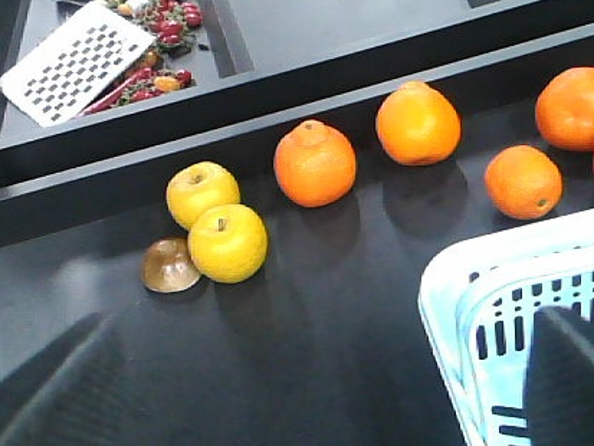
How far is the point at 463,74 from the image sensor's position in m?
0.813

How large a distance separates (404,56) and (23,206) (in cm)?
50.0

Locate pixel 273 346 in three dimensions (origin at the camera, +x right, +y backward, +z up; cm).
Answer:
(-2.1, -68.3, -11.7)

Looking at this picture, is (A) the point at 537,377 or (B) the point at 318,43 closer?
(A) the point at 537,377

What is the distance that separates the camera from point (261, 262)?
73.5 cm

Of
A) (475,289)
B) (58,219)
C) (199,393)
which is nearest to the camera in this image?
(475,289)

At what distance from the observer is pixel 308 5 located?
1130mm

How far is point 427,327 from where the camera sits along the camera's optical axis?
49.4cm

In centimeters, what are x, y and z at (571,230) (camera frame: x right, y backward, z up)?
(20.3, -51.8, -0.6)

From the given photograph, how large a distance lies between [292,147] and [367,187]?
0.347ft

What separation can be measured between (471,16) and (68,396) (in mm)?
879

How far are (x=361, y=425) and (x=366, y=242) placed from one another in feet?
0.675

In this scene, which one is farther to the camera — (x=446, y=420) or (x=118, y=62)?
(x=118, y=62)

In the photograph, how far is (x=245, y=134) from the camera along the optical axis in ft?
2.694

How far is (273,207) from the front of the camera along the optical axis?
2.688ft

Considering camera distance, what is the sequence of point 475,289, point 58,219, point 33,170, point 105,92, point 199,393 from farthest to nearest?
point 105,92
point 33,170
point 58,219
point 199,393
point 475,289

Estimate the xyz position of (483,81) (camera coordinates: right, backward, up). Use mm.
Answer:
(222, -826, 168)

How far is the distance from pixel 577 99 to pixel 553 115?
3.0cm

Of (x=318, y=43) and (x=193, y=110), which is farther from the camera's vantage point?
(x=318, y=43)

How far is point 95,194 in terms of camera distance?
0.844 m

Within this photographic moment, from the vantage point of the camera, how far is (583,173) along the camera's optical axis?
0.746 m

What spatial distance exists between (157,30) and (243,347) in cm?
62.4

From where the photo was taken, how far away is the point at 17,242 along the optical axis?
86.9 cm
